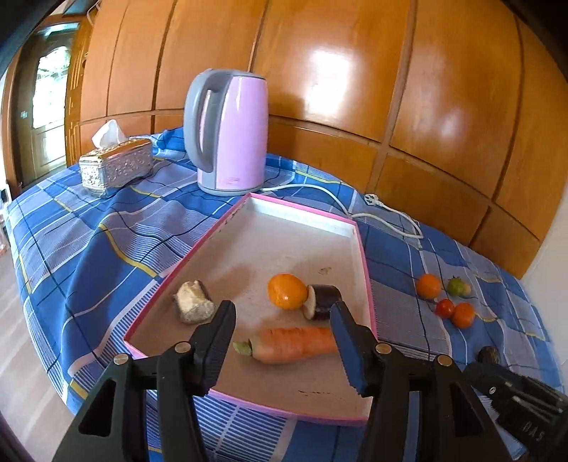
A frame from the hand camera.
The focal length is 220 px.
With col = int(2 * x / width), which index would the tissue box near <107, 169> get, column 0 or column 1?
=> column 0
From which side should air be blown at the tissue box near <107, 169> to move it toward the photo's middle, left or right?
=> left
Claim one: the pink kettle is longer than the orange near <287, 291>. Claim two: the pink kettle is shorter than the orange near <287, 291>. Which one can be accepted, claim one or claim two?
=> claim one
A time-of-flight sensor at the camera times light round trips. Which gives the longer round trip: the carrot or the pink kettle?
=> the pink kettle
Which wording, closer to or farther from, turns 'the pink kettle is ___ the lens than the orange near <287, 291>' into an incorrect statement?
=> closer to
